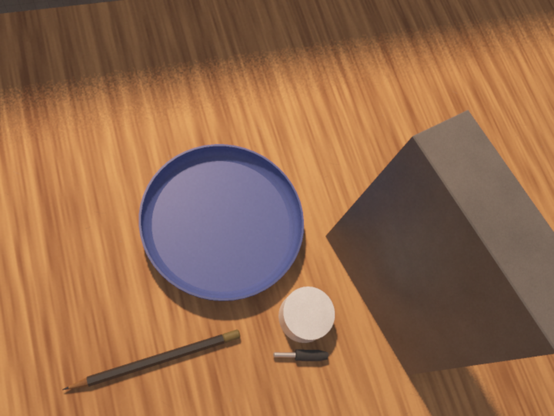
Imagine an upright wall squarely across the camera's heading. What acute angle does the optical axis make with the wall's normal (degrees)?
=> 67 deg
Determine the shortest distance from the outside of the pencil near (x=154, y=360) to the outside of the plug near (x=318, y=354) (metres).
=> 0.029 meters
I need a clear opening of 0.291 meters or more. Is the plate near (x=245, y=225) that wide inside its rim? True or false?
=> False
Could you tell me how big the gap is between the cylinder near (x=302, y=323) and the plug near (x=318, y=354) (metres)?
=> 0.006 meters
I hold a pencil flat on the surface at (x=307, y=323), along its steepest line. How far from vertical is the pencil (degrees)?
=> 90 deg
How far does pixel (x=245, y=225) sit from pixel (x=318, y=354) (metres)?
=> 0.122 meters
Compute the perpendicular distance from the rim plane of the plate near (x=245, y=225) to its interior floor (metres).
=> 0.014 meters
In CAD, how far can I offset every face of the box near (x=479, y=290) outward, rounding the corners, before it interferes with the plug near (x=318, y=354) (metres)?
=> 0.051 meters
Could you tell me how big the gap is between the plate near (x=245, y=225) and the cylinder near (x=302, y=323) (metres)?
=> 0.015 meters
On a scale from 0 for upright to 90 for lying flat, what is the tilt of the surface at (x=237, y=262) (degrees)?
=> 90 deg
